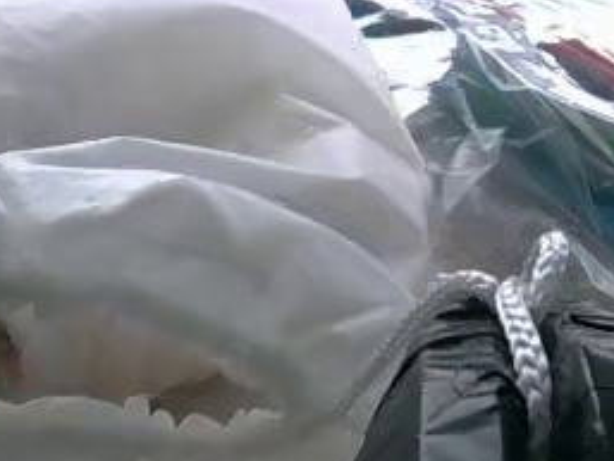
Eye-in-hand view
1. Which is nearer to us in this shot, the spot at pixel (467, 120) or the spot at pixel (56, 197)? Tell me briefly.
The nearer one is the spot at pixel (56, 197).
2. Which is nearer in depth, the spot at pixel (350, 335) or the spot at pixel (493, 294)? Tell me briefly.
It looks like the spot at pixel (493, 294) is nearer.
3. How far does the camera sit from the spot at pixel (495, 302)? No need to be exact. Tell me briefly.
The depth is 9 centimetres.
4. Find the real distance, not the image one, between the spot at pixel (56, 197) and the spot at pixel (125, 232). No need to be exact. Tell me briefly.
Just about 1 centimetre.
